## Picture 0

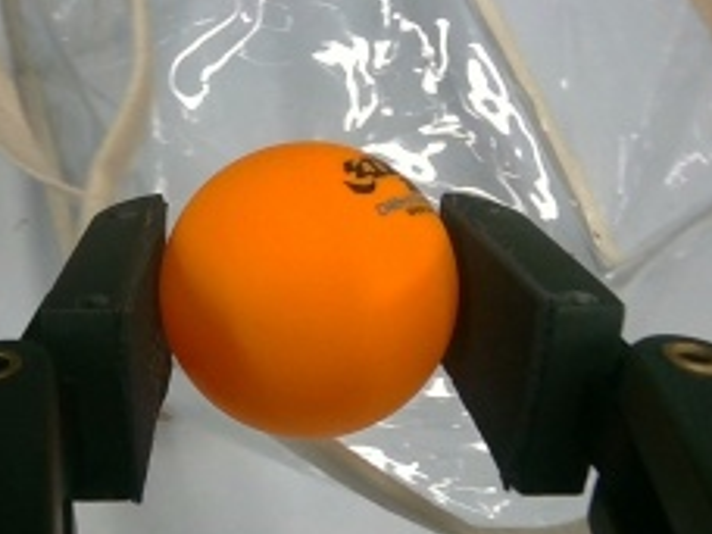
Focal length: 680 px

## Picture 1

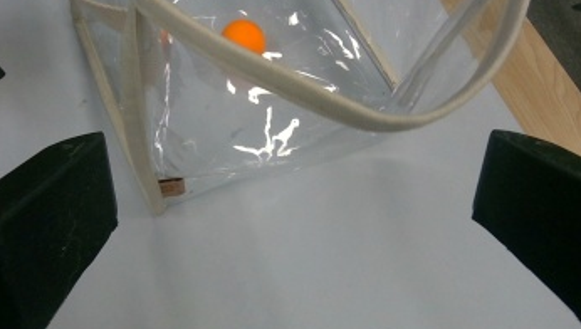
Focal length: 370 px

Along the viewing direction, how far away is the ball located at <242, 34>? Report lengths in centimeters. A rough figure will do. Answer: 31 cm
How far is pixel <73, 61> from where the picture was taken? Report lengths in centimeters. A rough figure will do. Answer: 32 cm
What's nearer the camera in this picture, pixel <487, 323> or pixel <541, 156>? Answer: pixel <541, 156>
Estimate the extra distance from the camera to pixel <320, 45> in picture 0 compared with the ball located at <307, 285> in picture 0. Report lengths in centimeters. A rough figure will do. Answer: 26 cm
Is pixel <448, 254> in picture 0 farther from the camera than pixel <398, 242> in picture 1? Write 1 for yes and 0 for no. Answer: 0
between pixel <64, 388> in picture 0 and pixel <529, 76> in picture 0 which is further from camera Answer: pixel <529, 76> in picture 0
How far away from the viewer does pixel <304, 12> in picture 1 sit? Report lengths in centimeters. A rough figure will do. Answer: 36 cm
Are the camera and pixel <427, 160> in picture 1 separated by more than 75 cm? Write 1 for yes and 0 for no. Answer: 0
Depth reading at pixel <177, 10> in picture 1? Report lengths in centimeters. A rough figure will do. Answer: 11 cm
